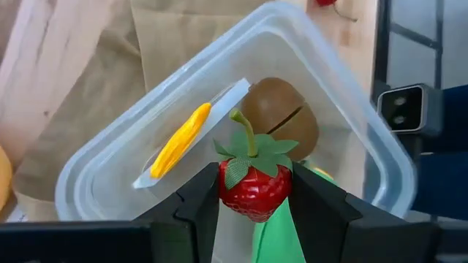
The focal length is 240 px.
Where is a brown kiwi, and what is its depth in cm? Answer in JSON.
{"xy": [275, 109], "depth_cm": 16.6}
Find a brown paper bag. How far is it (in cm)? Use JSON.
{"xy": [176, 25], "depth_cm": 19.4}
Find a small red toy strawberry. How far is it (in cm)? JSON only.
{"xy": [256, 166], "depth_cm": 9.6}
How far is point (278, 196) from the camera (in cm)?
9.3
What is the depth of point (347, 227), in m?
0.06
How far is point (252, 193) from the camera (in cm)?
9.1
